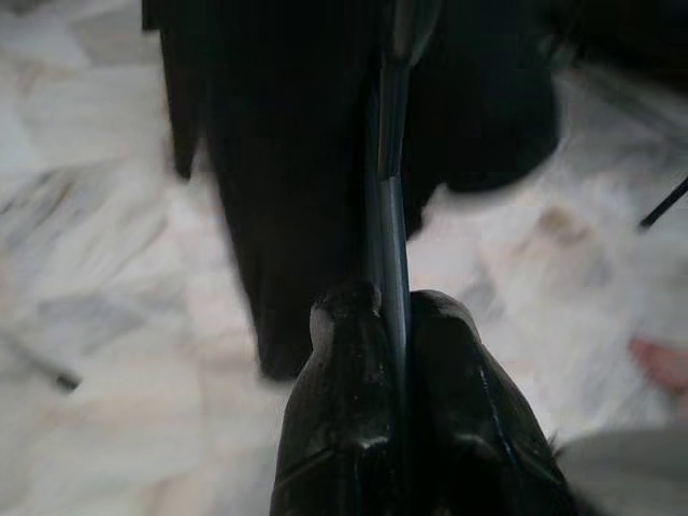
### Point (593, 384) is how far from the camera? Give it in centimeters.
Approximately 82.7 cm.

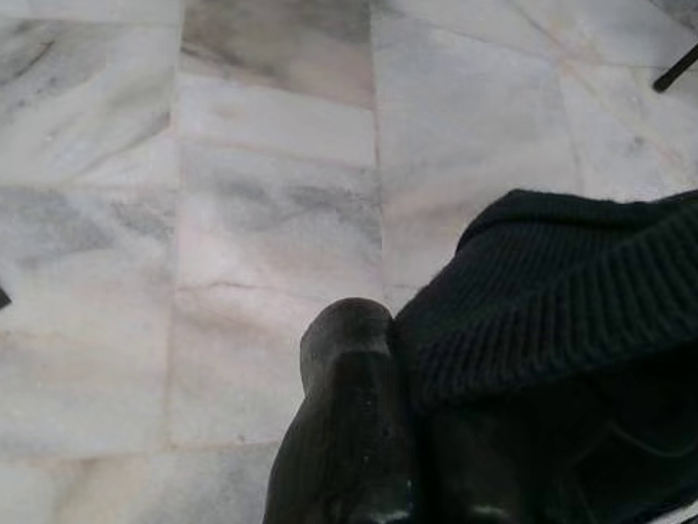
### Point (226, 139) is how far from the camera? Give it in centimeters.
Approximately 85.1 cm.

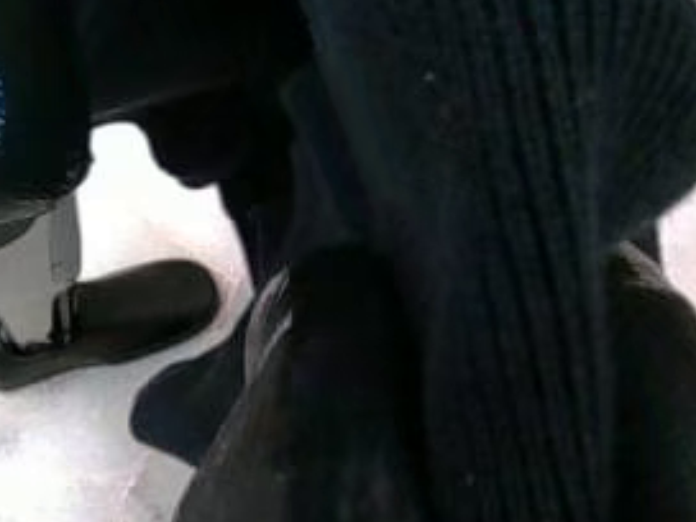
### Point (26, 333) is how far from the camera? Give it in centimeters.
Approximately 69.9 cm.

